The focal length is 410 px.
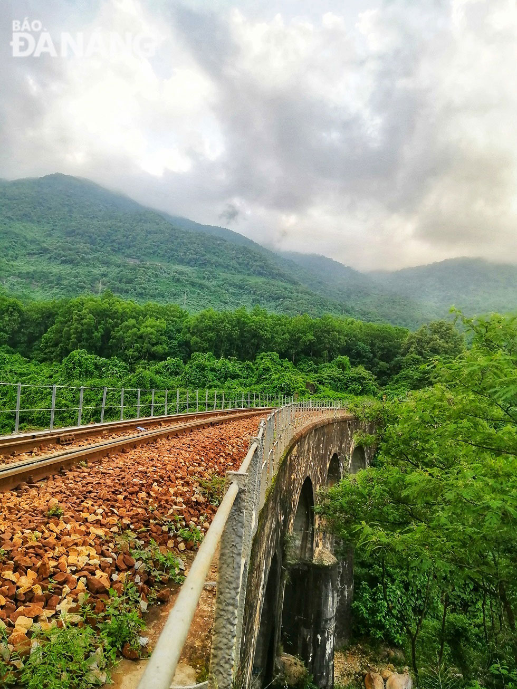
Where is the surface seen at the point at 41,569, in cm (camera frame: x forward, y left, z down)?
(265, 139, 144)

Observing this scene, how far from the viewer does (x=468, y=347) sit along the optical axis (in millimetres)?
8930

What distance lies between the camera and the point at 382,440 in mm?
19469

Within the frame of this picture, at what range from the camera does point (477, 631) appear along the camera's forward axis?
16906mm

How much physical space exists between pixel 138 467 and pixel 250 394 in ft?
120

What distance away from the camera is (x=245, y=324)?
2667 inches

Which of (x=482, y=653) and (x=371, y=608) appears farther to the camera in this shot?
(x=371, y=608)

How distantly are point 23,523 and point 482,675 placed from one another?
18520mm

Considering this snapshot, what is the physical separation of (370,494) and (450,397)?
5744mm

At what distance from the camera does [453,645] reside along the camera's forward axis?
57.0 feet

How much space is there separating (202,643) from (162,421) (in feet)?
38.0

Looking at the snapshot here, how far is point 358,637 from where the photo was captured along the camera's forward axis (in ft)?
65.9

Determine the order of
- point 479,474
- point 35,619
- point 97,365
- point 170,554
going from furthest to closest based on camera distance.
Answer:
point 97,365, point 479,474, point 170,554, point 35,619

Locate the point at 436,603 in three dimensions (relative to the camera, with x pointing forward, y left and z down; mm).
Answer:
(19297, -8273, 12060)

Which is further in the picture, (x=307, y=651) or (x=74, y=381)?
(x=74, y=381)

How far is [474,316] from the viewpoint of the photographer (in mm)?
7059

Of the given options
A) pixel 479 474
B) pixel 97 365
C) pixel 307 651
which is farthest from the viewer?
pixel 97 365

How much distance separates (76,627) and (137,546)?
3.49 ft

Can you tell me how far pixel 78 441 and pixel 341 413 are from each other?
59.6 feet

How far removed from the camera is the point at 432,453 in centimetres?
1012

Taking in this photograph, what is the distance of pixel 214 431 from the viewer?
35.5 ft

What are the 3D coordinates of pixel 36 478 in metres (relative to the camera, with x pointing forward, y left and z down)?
(4.91, 2.63, 1.58)

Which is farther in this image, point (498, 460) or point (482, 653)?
point (482, 653)
